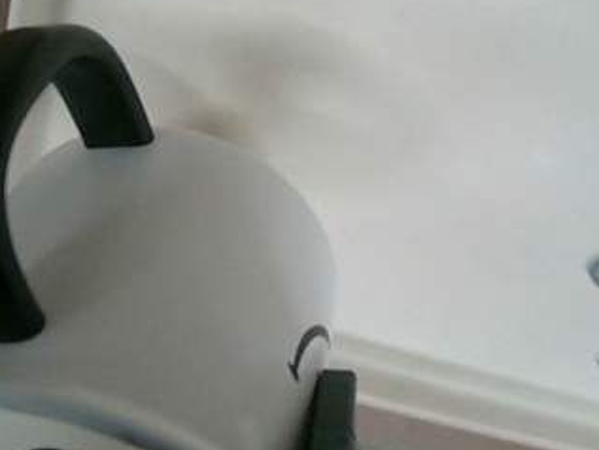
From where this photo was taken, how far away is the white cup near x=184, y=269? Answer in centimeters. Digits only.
13.1
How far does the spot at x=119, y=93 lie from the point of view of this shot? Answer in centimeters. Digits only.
15.0
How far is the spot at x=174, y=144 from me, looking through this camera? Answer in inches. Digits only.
6.3
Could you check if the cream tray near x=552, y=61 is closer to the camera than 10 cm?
No.
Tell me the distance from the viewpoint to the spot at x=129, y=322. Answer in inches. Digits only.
4.6
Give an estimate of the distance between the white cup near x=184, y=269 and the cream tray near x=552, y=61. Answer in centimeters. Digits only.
12.0
